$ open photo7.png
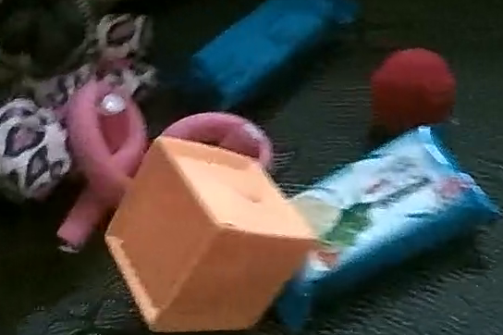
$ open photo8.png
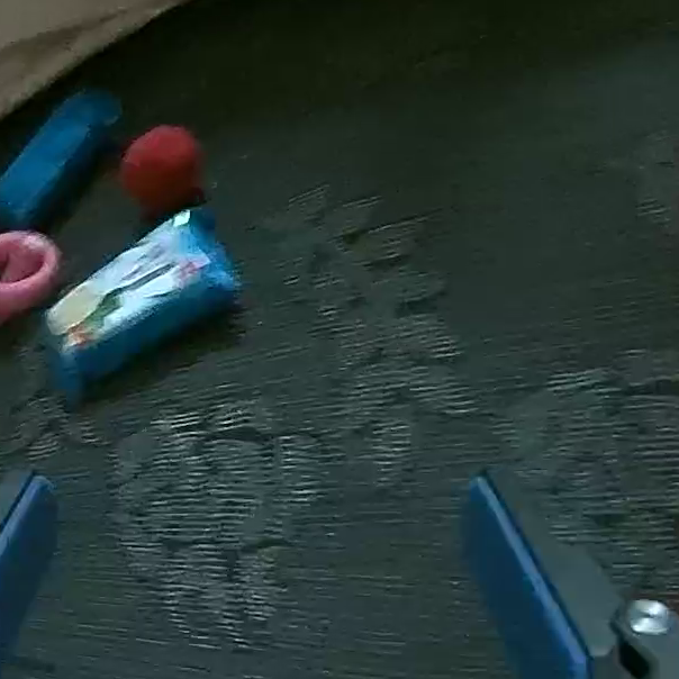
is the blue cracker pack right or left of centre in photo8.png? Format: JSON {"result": "left"}
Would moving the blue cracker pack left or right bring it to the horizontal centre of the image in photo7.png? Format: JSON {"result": "left"}
